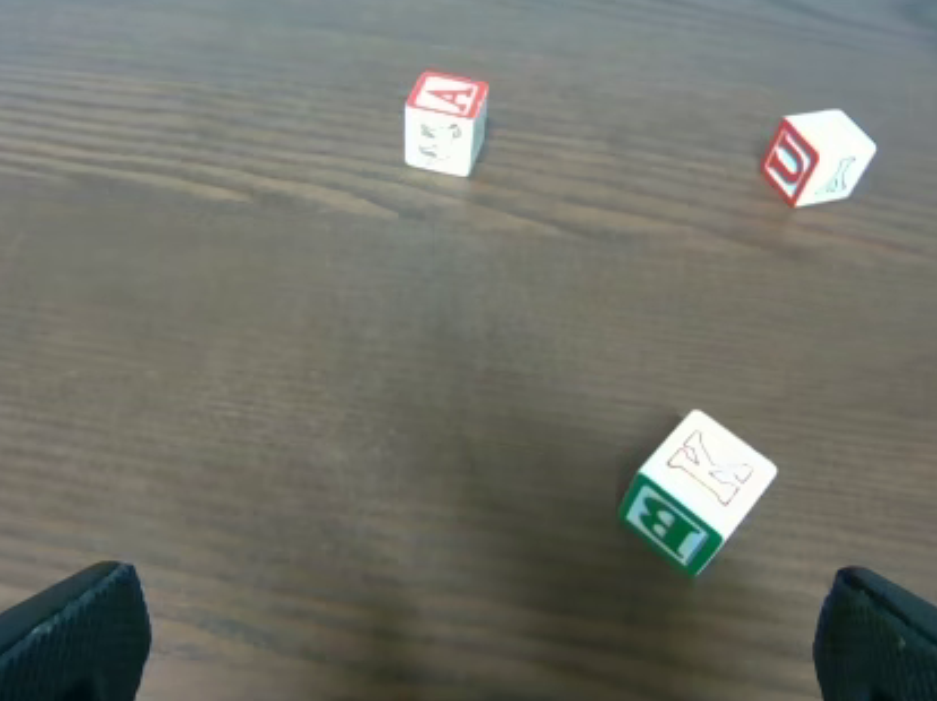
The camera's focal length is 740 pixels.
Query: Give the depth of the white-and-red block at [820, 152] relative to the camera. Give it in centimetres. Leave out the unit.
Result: 31.0
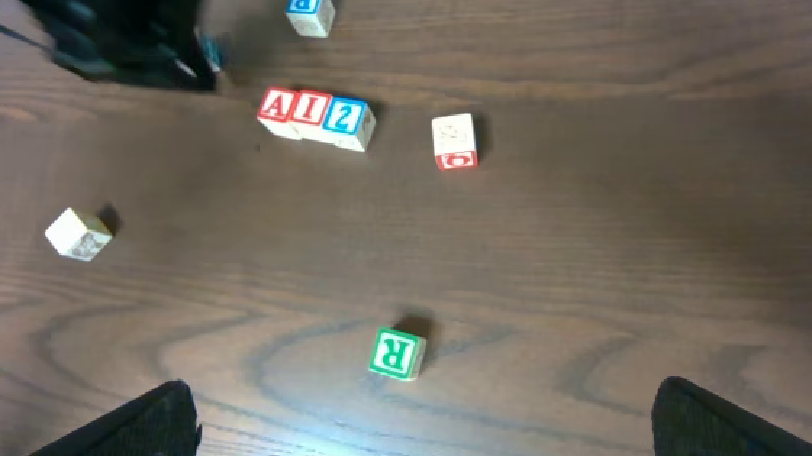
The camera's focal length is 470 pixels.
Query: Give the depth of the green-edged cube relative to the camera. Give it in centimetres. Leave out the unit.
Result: 31.2
